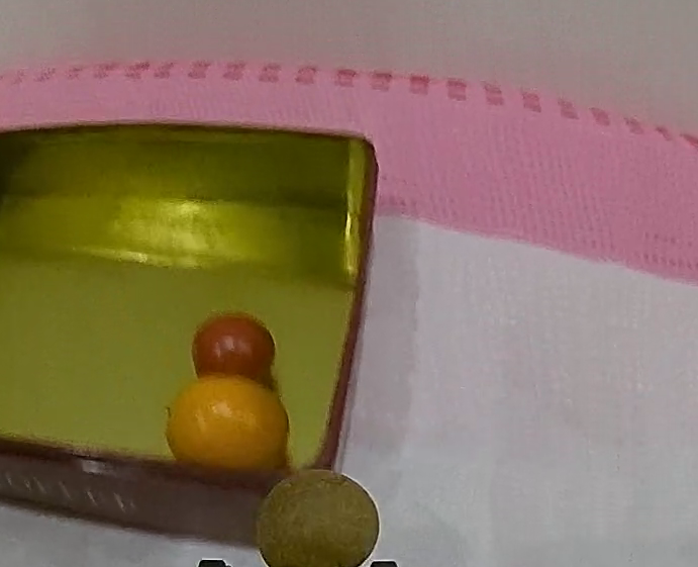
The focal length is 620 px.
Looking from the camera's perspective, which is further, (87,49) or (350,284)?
(87,49)

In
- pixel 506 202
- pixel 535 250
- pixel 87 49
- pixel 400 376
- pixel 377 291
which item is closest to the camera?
pixel 400 376

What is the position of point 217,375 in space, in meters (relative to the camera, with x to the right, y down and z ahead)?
(-0.047, 0.033, 0.221)

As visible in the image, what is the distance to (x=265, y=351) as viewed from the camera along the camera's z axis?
22.8 cm

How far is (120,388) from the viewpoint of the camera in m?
0.238

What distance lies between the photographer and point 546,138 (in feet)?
1.256

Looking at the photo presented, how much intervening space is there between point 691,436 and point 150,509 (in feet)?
0.728

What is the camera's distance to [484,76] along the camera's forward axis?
42.0cm

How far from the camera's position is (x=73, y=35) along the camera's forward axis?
1.401 ft

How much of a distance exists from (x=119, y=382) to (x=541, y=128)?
0.301 m

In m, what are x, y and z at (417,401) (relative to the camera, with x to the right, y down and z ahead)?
(0.027, 0.046, 0.242)

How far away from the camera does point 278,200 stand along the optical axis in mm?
313

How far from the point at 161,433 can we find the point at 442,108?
0.280 metres

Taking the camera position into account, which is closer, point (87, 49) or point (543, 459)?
point (543, 459)

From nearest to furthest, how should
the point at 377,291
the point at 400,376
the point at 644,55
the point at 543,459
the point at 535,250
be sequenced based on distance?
the point at 543,459 < the point at 400,376 < the point at 377,291 < the point at 535,250 < the point at 644,55

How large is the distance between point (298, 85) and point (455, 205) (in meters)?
0.154

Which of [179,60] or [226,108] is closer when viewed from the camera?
[226,108]

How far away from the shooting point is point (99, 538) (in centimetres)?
19.2

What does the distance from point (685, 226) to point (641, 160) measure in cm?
6.2

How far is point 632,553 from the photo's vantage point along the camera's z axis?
0.199 meters

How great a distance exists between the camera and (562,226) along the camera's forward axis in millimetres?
328

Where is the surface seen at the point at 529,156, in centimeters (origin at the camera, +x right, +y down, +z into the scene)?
(11.1, -8.2, 37.1)

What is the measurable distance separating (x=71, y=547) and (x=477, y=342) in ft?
0.600
